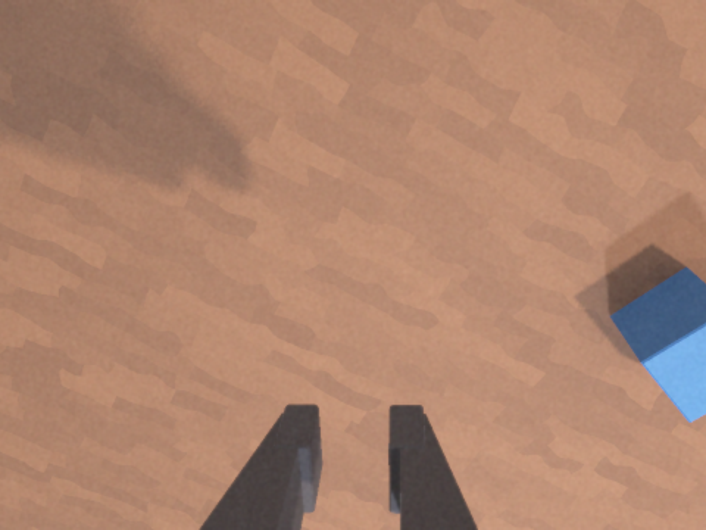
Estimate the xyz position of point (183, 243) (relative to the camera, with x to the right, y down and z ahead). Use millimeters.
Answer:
(-75, -10, 248)

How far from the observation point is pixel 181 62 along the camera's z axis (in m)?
0.22

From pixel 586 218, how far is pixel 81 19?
0.21 metres

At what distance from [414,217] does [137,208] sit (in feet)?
0.39

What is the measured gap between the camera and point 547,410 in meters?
0.26

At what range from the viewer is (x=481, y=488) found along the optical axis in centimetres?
28.8

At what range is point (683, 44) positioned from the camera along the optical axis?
0.633 ft

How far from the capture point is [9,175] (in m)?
0.24

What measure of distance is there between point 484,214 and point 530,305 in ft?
0.16

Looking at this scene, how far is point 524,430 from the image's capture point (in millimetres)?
270

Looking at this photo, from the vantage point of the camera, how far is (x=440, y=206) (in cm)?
22.8

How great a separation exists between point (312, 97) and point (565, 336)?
15.4cm

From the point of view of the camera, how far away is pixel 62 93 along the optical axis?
0.742 feet

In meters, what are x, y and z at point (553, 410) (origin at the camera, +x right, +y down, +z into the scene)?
(0.100, 0.072, 0.263)
